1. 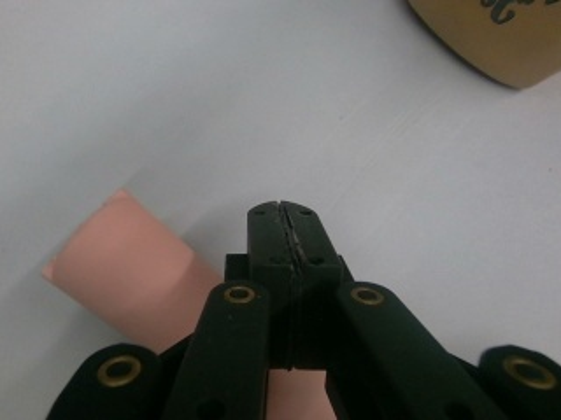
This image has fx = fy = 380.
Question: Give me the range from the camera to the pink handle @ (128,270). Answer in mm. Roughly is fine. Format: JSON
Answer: {"estimate_mm": 101}

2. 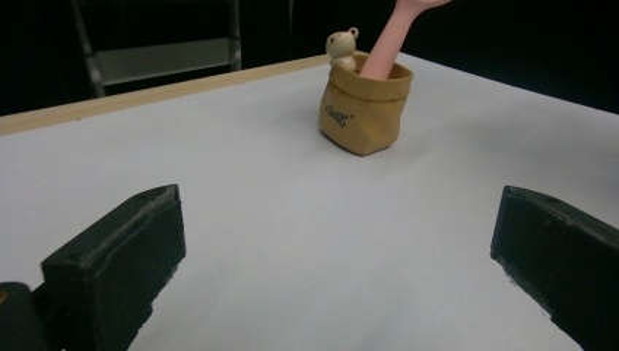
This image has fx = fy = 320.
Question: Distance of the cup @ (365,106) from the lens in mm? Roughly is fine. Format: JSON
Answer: {"estimate_mm": 283}

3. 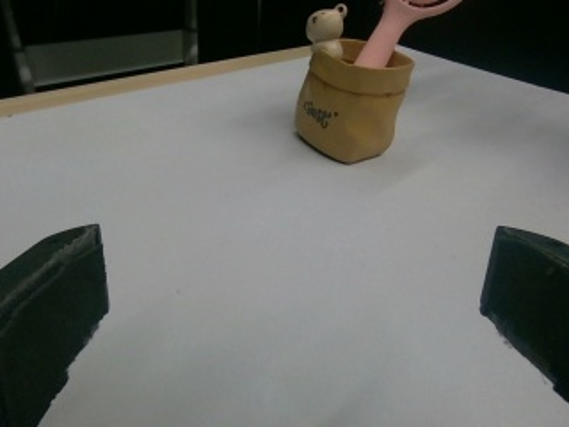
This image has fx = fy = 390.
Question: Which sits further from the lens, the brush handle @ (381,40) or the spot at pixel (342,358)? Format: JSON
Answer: {"estimate": "brush handle @ (381,40)"}

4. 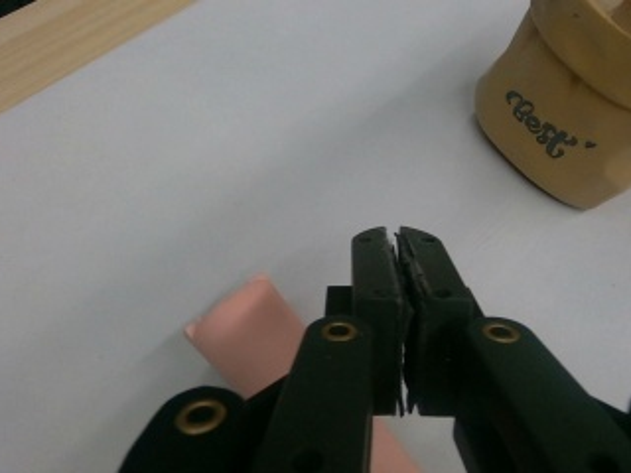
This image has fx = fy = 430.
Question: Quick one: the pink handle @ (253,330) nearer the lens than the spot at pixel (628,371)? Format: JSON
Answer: {"estimate": true}

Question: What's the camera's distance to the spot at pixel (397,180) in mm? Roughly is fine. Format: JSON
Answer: {"estimate_mm": 188}

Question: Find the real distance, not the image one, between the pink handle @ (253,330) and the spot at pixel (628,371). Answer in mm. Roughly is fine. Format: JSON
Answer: {"estimate_mm": 138}

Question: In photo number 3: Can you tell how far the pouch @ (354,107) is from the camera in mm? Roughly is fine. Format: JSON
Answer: {"estimate_mm": 286}

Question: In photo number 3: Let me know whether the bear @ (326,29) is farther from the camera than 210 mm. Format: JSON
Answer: {"estimate": true}

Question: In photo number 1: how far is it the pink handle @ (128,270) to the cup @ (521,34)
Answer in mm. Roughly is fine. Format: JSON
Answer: {"estimate_mm": 149}

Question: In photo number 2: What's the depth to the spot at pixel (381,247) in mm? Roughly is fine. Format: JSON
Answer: {"estimate_mm": 220}

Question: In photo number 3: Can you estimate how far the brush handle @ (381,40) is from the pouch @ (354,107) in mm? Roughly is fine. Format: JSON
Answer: {"estimate_mm": 61}

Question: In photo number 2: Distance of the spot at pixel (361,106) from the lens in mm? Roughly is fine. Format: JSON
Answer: {"estimate_mm": 285}

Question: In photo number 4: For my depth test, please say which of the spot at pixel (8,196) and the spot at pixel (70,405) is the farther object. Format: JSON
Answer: {"estimate": "spot at pixel (8,196)"}

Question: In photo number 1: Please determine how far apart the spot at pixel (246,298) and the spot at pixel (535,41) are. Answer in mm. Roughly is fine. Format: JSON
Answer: {"estimate_mm": 135}

